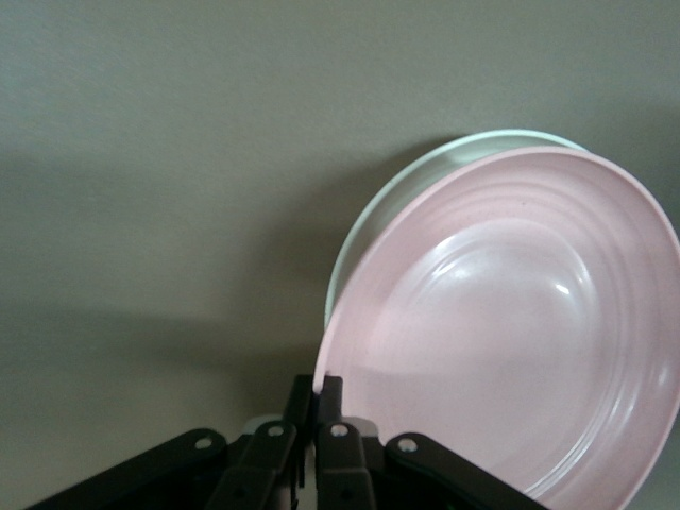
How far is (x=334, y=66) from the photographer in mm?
205

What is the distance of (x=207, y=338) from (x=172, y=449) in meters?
0.118

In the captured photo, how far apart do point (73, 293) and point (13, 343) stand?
0.039 meters

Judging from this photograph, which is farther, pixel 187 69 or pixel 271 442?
pixel 187 69

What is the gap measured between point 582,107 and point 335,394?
21.3 cm

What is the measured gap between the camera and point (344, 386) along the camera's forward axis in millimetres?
168

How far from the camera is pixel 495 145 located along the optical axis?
0.215 m

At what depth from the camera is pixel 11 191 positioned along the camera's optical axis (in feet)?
0.624

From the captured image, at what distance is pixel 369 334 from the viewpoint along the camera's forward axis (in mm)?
173

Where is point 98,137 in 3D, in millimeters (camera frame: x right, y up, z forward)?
(-115, 57, 192)

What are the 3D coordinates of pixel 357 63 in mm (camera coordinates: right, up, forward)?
(7, 99, 207)

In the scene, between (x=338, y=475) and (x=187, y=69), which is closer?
(x=338, y=475)

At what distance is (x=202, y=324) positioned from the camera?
0.721 feet

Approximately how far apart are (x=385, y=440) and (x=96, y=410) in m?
0.156

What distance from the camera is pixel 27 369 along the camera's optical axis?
0.681 feet

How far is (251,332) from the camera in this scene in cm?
22.5

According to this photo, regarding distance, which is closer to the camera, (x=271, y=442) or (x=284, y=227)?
(x=271, y=442)

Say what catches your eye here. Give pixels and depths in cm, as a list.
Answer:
- pink plate [511, 329]: 19.4 cm
